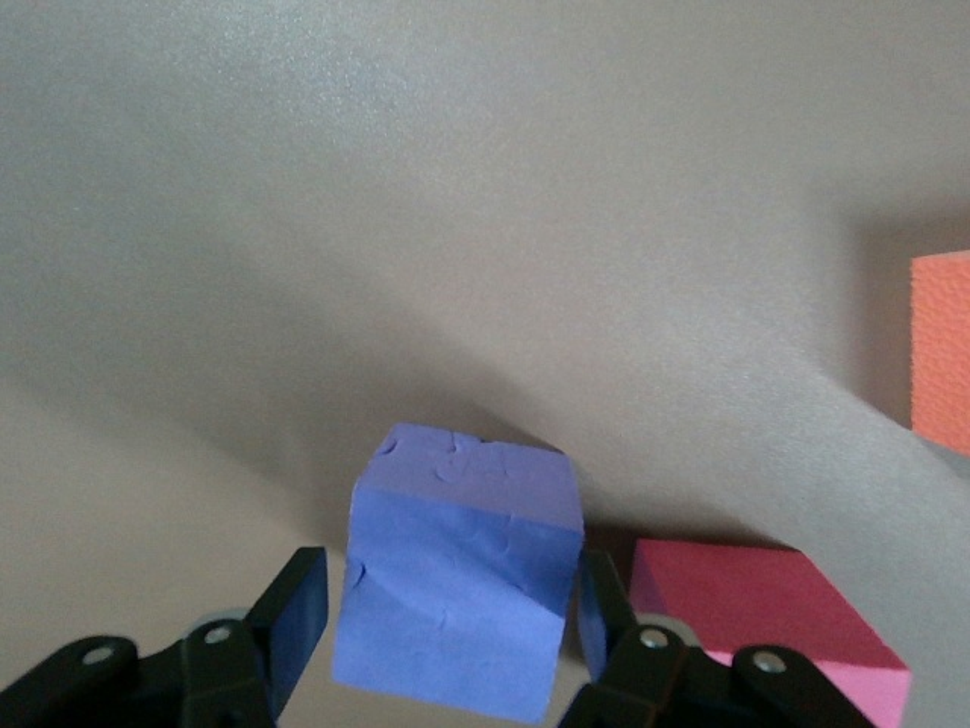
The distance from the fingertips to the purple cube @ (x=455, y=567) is 0.017 m.
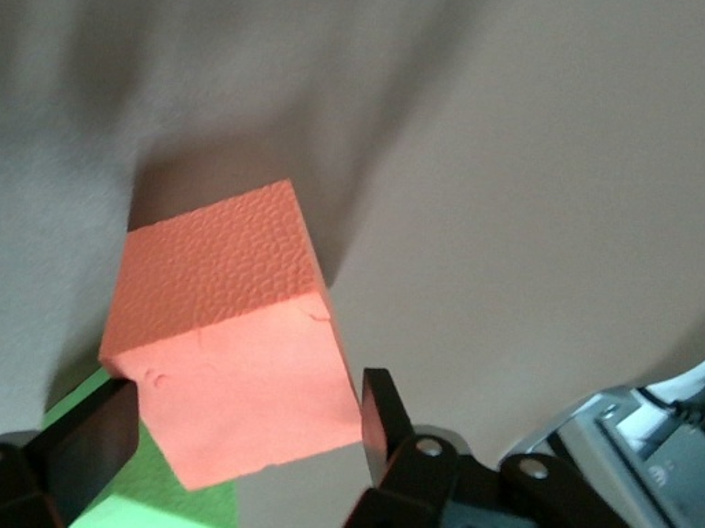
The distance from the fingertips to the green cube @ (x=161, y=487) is 0.046 m.
